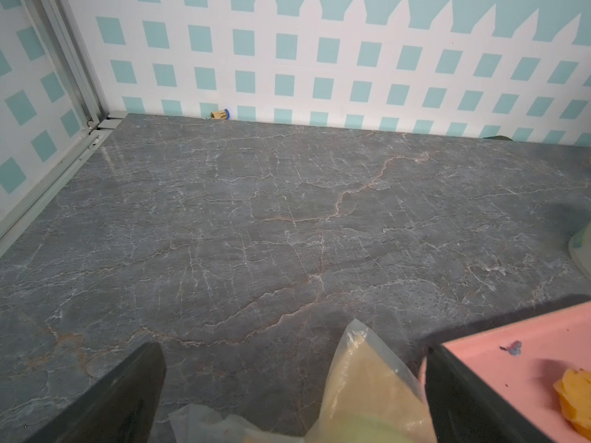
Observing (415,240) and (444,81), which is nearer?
(415,240)

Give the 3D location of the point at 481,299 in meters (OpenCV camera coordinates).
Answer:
(0.156, 0.061, 0.232)

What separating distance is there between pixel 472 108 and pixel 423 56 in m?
0.128

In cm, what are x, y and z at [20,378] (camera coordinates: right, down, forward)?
(-16.7, 8.8, 16.4)

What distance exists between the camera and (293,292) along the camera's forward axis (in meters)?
0.219

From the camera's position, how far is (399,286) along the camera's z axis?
0.763 feet

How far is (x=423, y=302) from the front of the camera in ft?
0.738

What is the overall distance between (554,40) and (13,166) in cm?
72.3

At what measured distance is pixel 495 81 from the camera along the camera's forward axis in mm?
408

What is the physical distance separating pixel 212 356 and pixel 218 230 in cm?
10.5

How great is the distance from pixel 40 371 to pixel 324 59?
1.386 feet

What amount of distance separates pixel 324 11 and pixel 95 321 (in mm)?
400

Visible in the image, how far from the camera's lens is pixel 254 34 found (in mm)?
355

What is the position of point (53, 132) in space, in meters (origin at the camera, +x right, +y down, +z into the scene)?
(-0.332, -0.114, 0.354)

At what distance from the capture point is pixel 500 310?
0.744ft

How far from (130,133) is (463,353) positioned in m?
0.415

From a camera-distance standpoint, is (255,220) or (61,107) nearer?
(255,220)

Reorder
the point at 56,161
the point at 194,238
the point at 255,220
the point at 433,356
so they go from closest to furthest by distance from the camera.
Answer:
the point at 433,356, the point at 194,238, the point at 255,220, the point at 56,161

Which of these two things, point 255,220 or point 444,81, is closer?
point 255,220

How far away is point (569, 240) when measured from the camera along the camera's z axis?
0.290 metres

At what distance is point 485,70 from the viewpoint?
39.7 centimetres

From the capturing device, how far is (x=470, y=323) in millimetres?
217

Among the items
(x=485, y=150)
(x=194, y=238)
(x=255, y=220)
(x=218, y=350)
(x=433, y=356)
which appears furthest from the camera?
(x=485, y=150)
